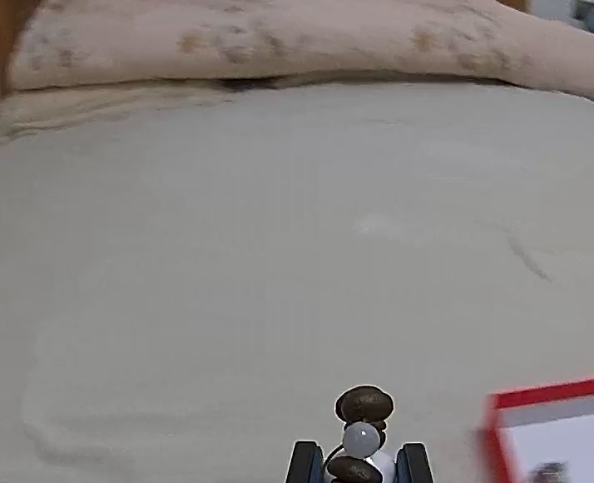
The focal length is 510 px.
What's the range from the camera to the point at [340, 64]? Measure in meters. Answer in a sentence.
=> I'd say 1.207 metres.
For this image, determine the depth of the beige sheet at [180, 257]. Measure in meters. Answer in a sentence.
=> I'd say 0.592 metres.
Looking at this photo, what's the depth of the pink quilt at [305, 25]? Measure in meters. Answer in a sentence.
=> It's 1.174 metres away.
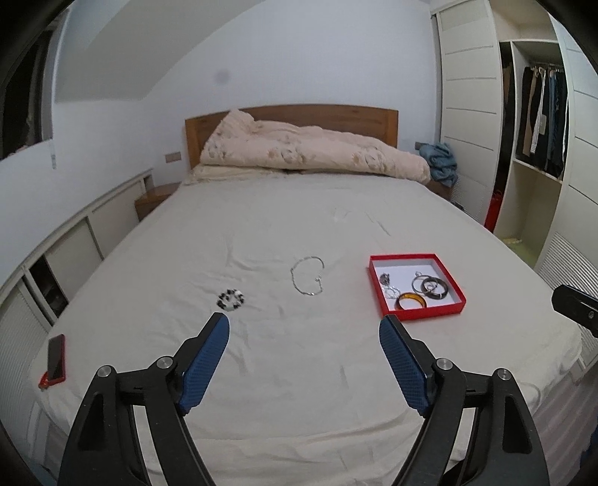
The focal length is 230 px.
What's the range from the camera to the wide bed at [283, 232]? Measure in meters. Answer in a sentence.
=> I'd say 0.804 metres.
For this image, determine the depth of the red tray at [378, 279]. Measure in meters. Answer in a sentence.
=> I'd say 0.525 metres.
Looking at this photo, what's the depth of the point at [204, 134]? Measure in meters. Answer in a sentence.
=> It's 1.642 metres away.
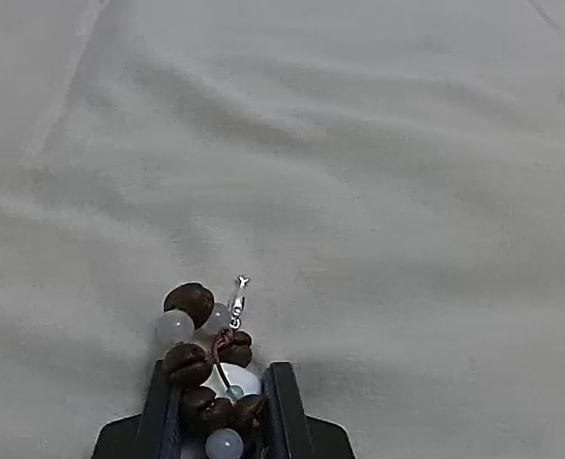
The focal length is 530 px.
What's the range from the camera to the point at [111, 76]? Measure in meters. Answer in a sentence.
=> I'd say 0.198 metres.
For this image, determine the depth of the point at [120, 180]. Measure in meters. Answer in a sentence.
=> I'd say 0.160 metres.
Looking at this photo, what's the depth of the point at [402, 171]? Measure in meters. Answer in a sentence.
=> It's 0.167 metres away.
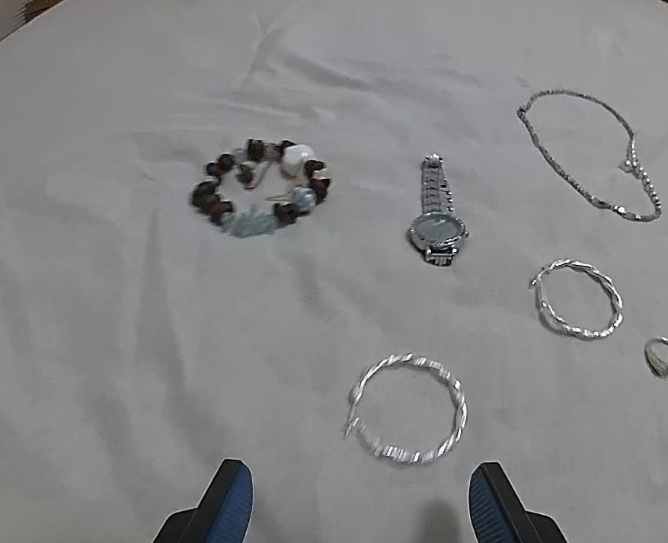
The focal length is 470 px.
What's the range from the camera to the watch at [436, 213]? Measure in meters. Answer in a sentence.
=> I'd say 0.211 metres.
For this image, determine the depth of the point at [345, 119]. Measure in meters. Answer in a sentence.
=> I'd say 0.270 metres.
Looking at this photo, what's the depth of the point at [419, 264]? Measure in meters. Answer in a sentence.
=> It's 0.190 metres away.
